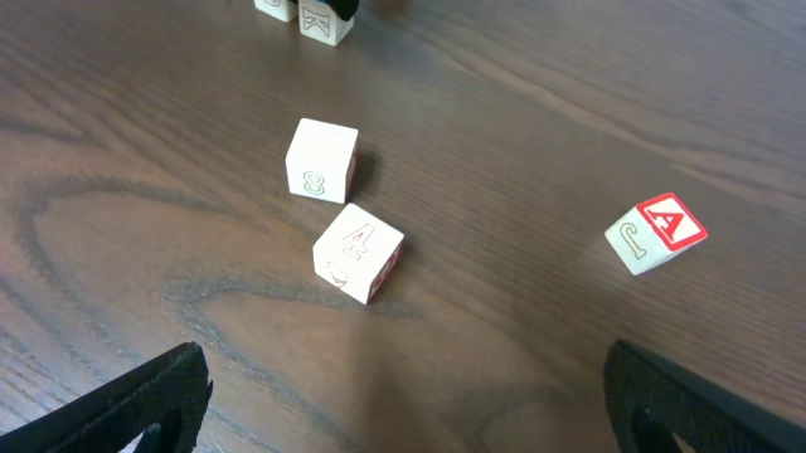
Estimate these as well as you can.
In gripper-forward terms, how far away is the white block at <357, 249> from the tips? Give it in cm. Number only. 8.3
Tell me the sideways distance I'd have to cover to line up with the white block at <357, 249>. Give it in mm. left by 18
